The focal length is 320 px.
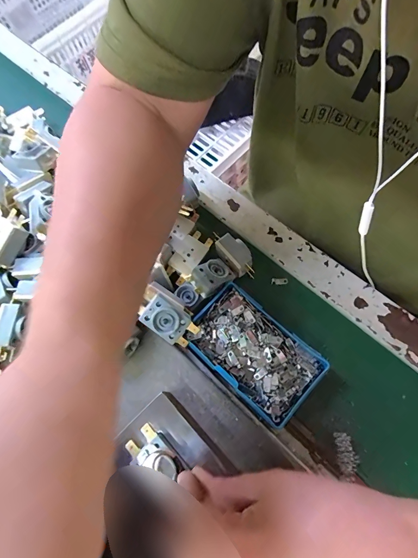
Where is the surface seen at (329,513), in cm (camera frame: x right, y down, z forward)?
(5.7, 11.1, 15.4)

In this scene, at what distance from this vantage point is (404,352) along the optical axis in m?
0.287

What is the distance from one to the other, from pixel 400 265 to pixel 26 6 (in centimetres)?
129.0

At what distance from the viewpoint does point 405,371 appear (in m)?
0.284

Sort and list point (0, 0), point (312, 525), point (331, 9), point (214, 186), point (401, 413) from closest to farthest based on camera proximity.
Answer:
point (312, 525)
point (331, 9)
point (401, 413)
point (214, 186)
point (0, 0)

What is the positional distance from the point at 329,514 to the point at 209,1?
0.282m

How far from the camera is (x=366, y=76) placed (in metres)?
0.207

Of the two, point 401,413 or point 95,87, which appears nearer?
point 95,87

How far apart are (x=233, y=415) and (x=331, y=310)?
144mm

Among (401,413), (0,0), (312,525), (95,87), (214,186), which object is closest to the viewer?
(312,525)

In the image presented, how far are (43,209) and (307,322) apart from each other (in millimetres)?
277

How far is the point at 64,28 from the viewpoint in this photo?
2.456 ft

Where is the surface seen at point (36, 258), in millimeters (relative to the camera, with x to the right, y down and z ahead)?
(-161, -20, 303)

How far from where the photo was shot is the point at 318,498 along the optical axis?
162 mm

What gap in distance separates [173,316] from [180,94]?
6.59 inches

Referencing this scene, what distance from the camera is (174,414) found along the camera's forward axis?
237mm

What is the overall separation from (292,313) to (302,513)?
0.193 m

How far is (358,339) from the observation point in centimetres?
30.5

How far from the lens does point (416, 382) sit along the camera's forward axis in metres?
0.280

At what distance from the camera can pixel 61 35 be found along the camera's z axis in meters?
0.753

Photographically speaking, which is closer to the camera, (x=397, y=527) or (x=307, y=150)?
(x=397, y=527)

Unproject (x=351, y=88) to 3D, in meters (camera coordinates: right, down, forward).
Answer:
(0.097, -0.130, 0.219)
